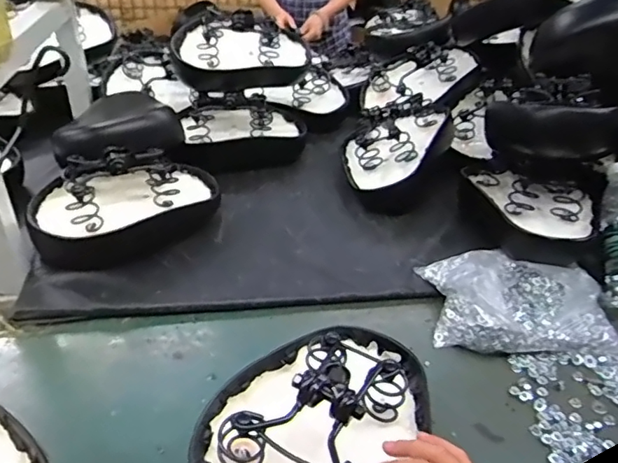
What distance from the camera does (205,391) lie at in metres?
0.64

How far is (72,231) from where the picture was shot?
0.75 meters

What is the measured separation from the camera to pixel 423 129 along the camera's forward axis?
1011 millimetres

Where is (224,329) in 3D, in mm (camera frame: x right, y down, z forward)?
(-114, 132, 715)

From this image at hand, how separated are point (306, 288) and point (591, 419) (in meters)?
0.39

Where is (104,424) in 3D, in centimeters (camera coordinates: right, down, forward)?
(-22.9, 21.6, 59.6)

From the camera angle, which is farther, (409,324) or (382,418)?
(409,324)

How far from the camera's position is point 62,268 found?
78.0 cm

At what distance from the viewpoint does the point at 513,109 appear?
2.484 ft

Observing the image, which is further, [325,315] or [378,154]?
[378,154]

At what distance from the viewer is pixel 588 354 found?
68.5 cm

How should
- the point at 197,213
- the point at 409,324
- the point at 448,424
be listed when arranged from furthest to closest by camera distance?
the point at 197,213
the point at 409,324
the point at 448,424

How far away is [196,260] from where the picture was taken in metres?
0.81

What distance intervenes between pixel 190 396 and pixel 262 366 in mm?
123

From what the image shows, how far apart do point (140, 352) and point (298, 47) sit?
0.73 metres

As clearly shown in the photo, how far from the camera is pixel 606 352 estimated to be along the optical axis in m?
0.69

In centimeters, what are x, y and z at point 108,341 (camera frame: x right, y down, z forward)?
(-26.2, 14.4, 69.5)

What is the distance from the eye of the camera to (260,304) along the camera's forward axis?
75.2 cm

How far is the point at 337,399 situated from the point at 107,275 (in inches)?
17.43

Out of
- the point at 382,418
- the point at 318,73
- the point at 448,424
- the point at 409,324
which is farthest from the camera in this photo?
the point at 318,73

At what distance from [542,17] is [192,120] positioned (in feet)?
2.39

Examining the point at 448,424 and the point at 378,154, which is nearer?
the point at 448,424

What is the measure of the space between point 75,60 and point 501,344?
3.246ft
